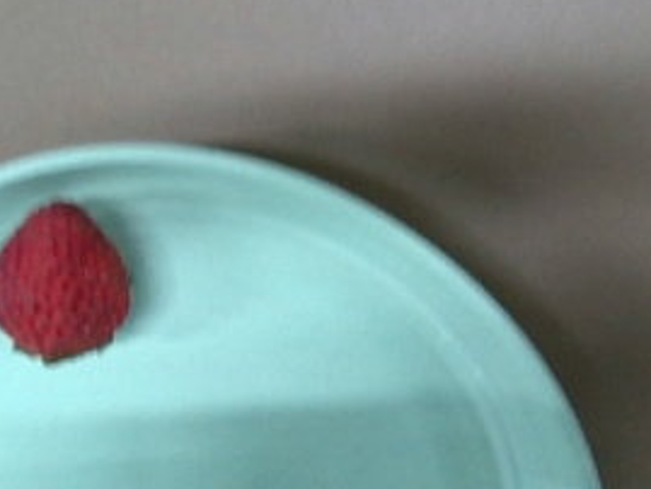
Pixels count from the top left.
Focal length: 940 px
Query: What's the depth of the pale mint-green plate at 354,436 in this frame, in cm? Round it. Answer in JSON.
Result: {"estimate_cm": 22}
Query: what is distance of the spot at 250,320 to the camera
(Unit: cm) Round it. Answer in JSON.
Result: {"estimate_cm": 22}
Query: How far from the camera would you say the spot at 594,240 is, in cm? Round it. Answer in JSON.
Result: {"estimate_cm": 21}
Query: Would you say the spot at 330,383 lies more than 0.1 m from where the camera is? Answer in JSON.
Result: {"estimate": true}
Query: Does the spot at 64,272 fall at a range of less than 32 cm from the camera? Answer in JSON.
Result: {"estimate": true}
